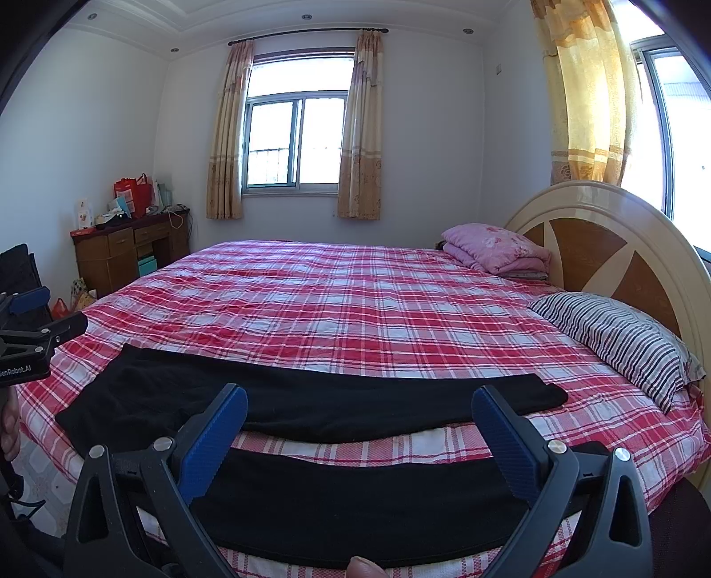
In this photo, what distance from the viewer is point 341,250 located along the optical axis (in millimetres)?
1443

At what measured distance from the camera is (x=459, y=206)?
223.5 cm

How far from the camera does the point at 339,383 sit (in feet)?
1.449

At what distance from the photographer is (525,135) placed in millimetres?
1308

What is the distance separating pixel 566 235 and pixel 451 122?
1632 mm

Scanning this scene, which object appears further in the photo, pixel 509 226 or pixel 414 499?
pixel 509 226

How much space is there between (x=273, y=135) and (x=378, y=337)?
95.38 inches

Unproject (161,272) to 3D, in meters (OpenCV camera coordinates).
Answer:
(-0.812, -0.141, 0.912)

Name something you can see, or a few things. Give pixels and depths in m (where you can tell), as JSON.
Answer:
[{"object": "round headboard", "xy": [613, 248]}, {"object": "striped pillow", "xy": [622, 337]}, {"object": "red plaid cover", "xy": [355, 303], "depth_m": 0.763}, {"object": "folded pink blanket", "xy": [493, 247], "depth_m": 1.147}, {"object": "cuff", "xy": [551, 393], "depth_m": 0.360}]

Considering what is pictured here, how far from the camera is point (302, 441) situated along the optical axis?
1.043 feet

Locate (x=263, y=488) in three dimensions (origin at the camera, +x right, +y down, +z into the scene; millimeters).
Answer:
(-106, 204, 242)

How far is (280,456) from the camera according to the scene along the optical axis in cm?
29.0

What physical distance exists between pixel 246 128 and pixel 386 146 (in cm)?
135.4

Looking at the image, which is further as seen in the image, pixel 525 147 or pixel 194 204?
pixel 194 204

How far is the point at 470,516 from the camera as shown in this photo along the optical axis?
0.199 metres

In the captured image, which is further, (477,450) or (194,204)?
(194,204)

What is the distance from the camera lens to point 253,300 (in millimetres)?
750

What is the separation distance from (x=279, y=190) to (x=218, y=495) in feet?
8.083
